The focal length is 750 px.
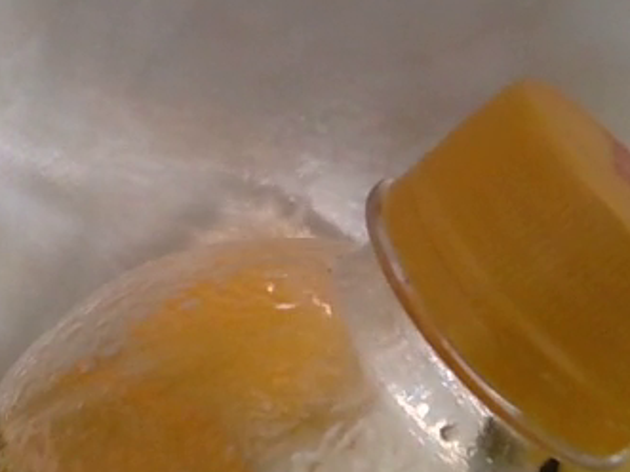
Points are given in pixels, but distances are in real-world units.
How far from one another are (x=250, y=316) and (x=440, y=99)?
0.134 ft

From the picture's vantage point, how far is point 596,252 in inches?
2.51

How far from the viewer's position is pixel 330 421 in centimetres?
7.0

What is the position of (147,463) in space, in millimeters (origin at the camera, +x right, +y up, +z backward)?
(-16, -21, -71)

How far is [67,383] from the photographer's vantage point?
7.7 centimetres

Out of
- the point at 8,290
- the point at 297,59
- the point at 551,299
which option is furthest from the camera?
the point at 8,290

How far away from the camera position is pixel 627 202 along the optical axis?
6.5 cm

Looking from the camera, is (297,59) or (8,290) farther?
(8,290)

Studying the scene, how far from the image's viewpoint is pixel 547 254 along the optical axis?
0.07 m

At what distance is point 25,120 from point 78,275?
0.03 m

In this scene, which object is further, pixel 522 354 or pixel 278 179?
pixel 278 179

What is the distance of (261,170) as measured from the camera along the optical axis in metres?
0.11

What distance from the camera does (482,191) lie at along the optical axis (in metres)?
0.07

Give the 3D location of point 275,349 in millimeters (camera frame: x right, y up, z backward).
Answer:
(-4, -11, -73)

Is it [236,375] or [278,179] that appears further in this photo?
[278,179]

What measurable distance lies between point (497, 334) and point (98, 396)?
0.04m

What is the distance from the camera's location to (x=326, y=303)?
0.07m

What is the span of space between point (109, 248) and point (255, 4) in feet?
0.15

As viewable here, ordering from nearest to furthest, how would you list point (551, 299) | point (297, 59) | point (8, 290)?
point (551, 299) → point (297, 59) → point (8, 290)

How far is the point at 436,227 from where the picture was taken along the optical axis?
6.9 cm

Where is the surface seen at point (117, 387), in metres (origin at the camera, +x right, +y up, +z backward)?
(-0.020, -0.015, -0.074)

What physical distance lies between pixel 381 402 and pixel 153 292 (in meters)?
0.03
